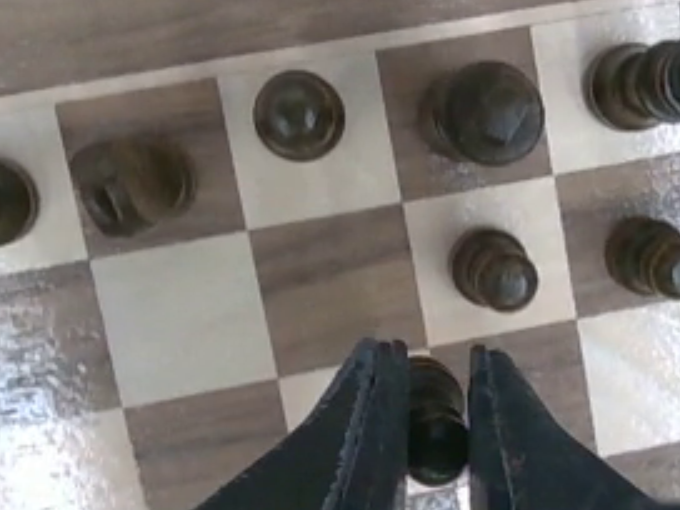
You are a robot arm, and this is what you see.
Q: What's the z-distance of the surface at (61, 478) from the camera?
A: Approximately 20 cm
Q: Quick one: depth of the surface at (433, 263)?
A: Approximately 19 cm
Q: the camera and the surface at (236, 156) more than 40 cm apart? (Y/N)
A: N
